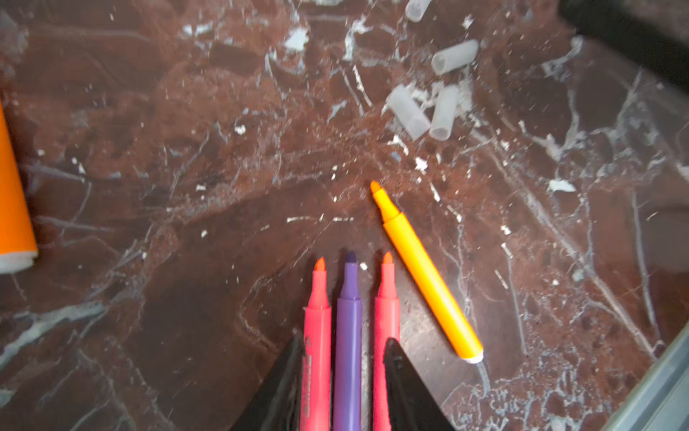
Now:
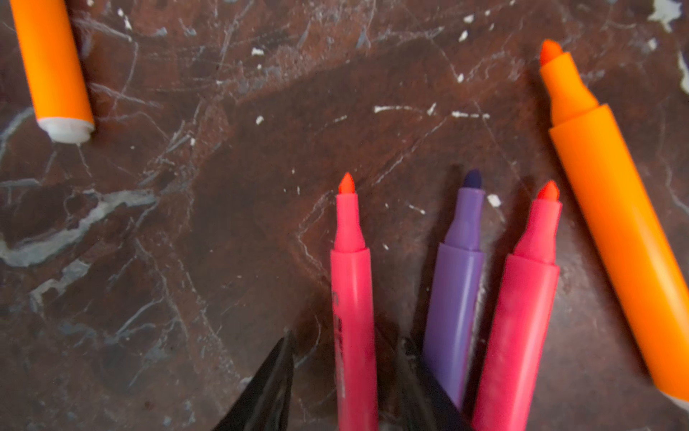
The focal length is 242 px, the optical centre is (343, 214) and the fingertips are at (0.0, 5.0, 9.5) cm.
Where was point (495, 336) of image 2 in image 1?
[377, 351]
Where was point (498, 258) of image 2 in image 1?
[371, 301]
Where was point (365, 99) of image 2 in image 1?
[281, 214]
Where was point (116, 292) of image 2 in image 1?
[48, 410]
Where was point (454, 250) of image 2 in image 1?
[345, 301]
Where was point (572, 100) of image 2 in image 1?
[388, 211]
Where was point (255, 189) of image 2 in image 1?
[202, 284]
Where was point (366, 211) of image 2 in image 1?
[288, 286]
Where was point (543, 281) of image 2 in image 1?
[392, 309]
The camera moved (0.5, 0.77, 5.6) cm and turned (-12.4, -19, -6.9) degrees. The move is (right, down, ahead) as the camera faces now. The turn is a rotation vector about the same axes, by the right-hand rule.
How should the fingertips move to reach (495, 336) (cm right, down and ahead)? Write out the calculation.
Same point in image 1: (377, 351)
Lens distortion: small
Corrected for the turn = (377, 351) rotated by (12.4, 19, 6.9) degrees = (444, 305)
Shift in x = 444 - 495 = -51 px
Pixels from centre = 444 - 343 = 101 px
Depth = (focal length * move right - pixels from centre * move ahead) / shift = (242 * 0.5 - 101 * 5.6) / (-51) = (121 - 565.6) / (-51) = -444.6 / (-51) = 8.7 cm
Right of the camera ≈ 5.5 cm
Down from the camera ≈ 4.1 cm
Offset = (right, down, depth) - fingertips = (5.5, 4.1, 8.7) - (0.0, 5.0, 9.5) = (5.5, -0.9, -0.8) cm
Is that point where the fingertips would close? no
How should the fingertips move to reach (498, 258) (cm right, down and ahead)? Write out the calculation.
Same point in image 1: (371, 301)
Lens distortion: small
Corrected for the turn = (371, 301) rotated by (12.4, 19, 6.9) degrees = (446, 258)
Shift in x = 446 - 498 = -52 px
Pixels from centre = 446 - 343 = 103 px
Depth = (focal length * move right - pixels from centre * move ahead) / shift = (242 * 0.5 - 103 * 5.6) / (-52) = (121 - 576.8) / (-52) = -455.8 / (-52) = 8.8 cm
Right of the camera = (x - centre x) * depth / focal length = (498 - 343) * 8.8 / 242 = 5.6 cm
Down from the camera = (y - centre y) * depth / focal length = (258 - 214) * 8.8 / 242 = 1.6 cm
Offset = (right, down, depth) - fingertips = (5.6, 1.6, 8.8) - (0.0, 5.0, 9.5) = (5.6, -3.4, -0.7) cm
Is that point where the fingertips would close? no
